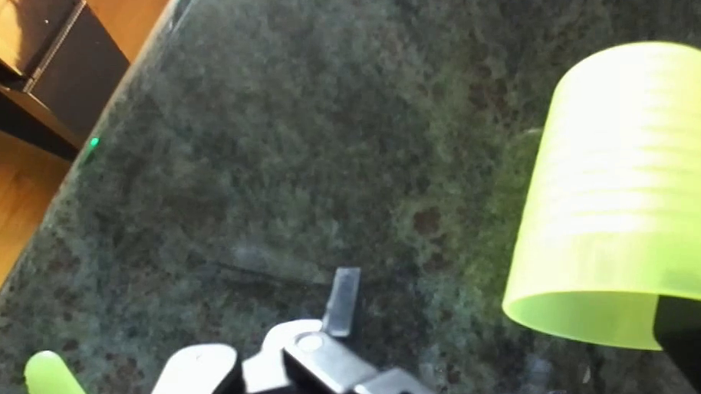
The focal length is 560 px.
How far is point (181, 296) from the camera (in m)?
0.192
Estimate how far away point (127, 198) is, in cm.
19.6
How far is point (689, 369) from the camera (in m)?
0.143
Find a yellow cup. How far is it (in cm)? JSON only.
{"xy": [642, 228], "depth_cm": 13.3}
